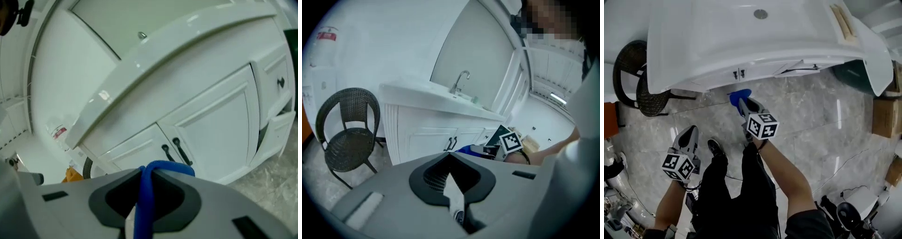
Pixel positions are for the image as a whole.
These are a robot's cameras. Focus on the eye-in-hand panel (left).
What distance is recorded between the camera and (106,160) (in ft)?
1.02

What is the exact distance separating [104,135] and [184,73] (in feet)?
0.93

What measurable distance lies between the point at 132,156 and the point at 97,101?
20.8cm

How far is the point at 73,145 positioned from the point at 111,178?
325 millimetres

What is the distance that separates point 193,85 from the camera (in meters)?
0.17

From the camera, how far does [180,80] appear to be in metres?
0.17

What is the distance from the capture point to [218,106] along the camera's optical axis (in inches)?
7.11

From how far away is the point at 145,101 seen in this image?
199mm

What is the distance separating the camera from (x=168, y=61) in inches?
6.21

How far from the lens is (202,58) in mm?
146

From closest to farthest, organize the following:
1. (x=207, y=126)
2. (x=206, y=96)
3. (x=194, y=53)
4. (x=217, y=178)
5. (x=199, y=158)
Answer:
1. (x=194, y=53)
2. (x=206, y=96)
3. (x=207, y=126)
4. (x=199, y=158)
5. (x=217, y=178)

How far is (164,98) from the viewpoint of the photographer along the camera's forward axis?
0.19m

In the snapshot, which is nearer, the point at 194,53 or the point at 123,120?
the point at 194,53

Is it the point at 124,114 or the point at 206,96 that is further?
the point at 124,114

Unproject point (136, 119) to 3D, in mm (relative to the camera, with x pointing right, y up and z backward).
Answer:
(-32, -1, -221)

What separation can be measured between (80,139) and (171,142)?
302 millimetres

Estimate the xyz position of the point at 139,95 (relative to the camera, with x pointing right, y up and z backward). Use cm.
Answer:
(-2.1, 5.6, -19.5)
